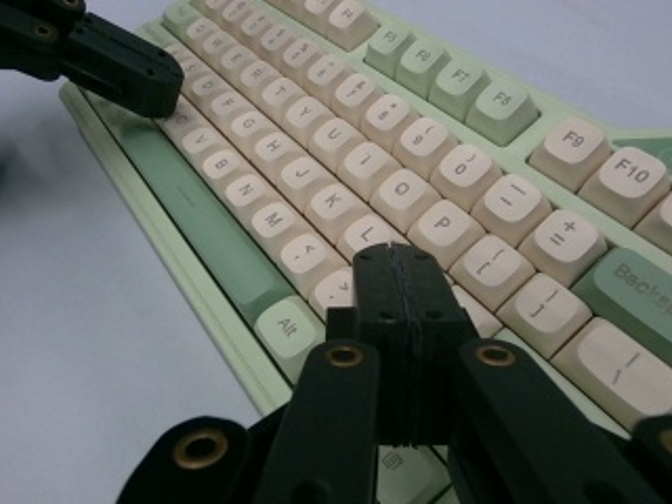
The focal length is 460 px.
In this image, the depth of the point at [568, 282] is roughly 12.3 centimetres.
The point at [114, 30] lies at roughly 17.6 centimetres from the camera.
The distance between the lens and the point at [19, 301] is 20.2 centimetres.
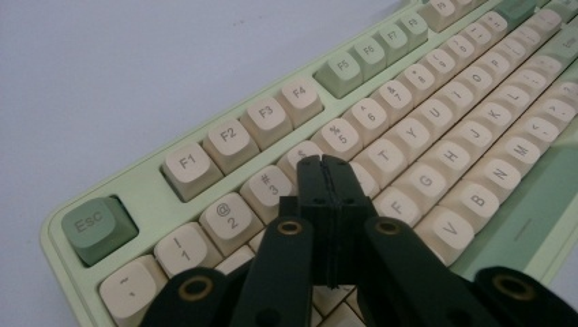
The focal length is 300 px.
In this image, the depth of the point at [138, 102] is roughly 17.7 centimetres.
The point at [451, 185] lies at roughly 12.7 centimetres from the camera.
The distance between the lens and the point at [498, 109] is 14.5 centimetres.
